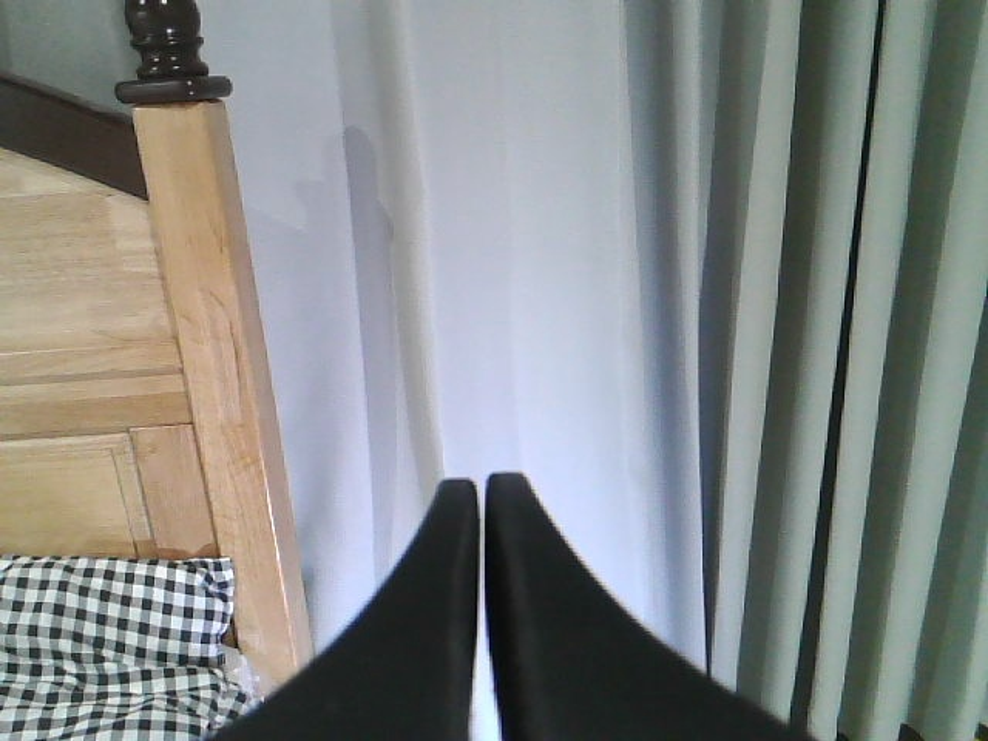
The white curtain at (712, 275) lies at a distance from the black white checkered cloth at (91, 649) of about 76.2 centimeters.
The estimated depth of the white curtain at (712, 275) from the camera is 91.4 centimeters.
